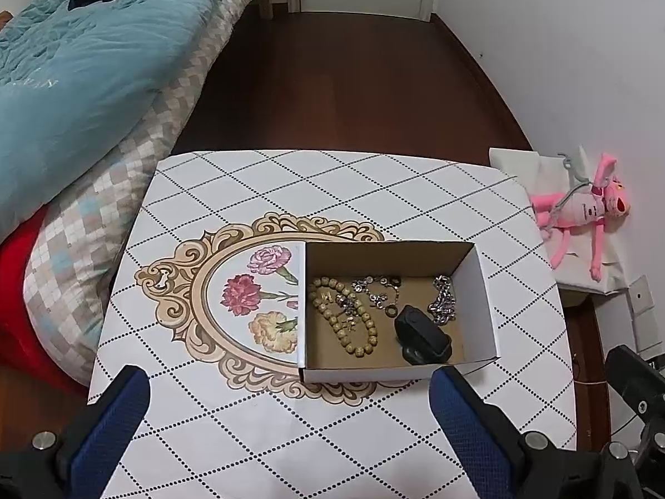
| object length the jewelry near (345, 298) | 9.7 centimetres |
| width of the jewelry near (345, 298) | 3.9 centimetres |
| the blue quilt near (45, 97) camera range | 35.2 centimetres |
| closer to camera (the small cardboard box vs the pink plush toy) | the small cardboard box |
